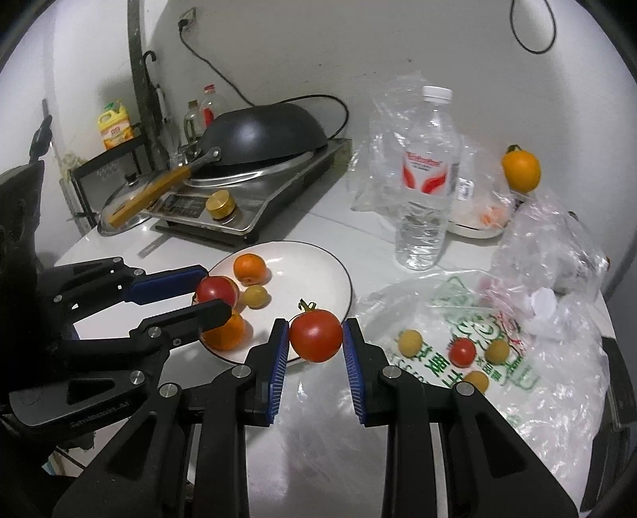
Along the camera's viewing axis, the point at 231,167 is 0.409 meters out.
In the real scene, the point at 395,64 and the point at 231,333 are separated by 0.615 meters, point to point.
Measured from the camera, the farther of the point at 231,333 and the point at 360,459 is the point at 231,333.
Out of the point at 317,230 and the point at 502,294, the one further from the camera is the point at 317,230.
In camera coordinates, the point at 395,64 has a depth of 0.409 meters.
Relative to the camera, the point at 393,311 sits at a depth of 0.226 meters.
